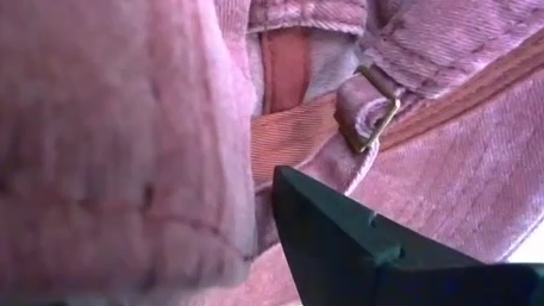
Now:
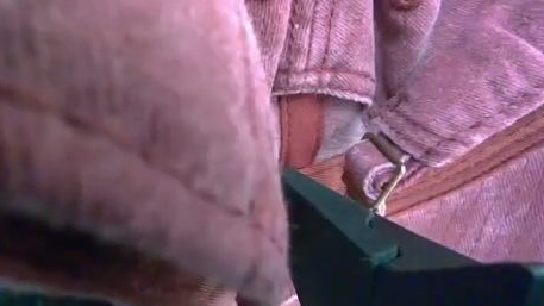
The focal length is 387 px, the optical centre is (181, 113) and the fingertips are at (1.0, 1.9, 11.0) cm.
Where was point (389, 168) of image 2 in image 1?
[383, 103]
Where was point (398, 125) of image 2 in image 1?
[393, 56]
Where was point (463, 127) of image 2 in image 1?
[464, 53]
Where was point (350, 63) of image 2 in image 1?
out of view
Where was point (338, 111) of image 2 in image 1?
[326, 44]
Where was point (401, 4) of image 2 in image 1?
out of view
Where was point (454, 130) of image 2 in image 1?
[453, 57]
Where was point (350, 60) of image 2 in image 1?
out of view
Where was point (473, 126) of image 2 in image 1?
[475, 51]
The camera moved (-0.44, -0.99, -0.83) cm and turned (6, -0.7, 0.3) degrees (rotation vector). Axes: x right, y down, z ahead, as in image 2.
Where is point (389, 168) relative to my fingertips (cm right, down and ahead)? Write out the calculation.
In image 1: (383, 103)
Lens distortion: small
Corrected for the turn = (383, 103) rotated by (-6, 0.7, -0.3) degrees = (390, 143)
Shift in y = 143 - 168 = -25 px
Pixels from centre = 143 - 113 = 30 px
Depth = (focal length * move down - pixels from centre * move ahead) / shift = (387 * (-0.99) - 30 * (-0.83)) / (-25) = (-383.13 - (-24.9)) / (-25) = -358.23 / (-25) = 14.3 cm
Right of the camera = (x - centre x) * depth / focal length = (389 - 181) * 14.3 / 387 = 7.7 cm
Down from the camera = (y - centre y) * depth / focal length = (168 - 113) * 14.3 / 387 = 2.0 cm
From the fingertips = (right, down, depth) - fingertips = (7.7, 2.0, 14.3) - (1.0, 1.9, 11.0) = (6.7, 0.1, 3.3) cm
Would closing now pinch that exact spot? no
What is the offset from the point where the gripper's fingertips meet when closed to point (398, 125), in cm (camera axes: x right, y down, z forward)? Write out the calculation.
In image 1: (393, 56)
Lens distortion: small
Corrected for the turn = (393, 56) rotated by (-6, 0.7, -0.3) degrees = (397, 96)
Shift in y = 96 - 125 = -29 px
Pixels from centre = 96 - 113 = -17 px
Depth = (focal length * move down - pixels from centre * move ahead) / shift = (387 * (-0.99) - (-17) * (-0.83)) / (-29) = (-383.13 - 14.11) / (-29) = -397.24 / (-29) = 13.7 cm
Right of the camera = (x - centre x) * depth / focal length = (398 - 181) * 13.7 / 387 = 7.7 cm
Down from the camera = (y - centre y) * depth / focal length = (125 - 113) * 13.7 / 387 = 0.4 cm
From the fingertips = (right, down, depth) - fingertips = (7.7, 0.4, 13.7) - (1.0, 1.9, 11.0) = (6.7, -1.5, 2.7) cm
Would closing now pinch that exact spot? no
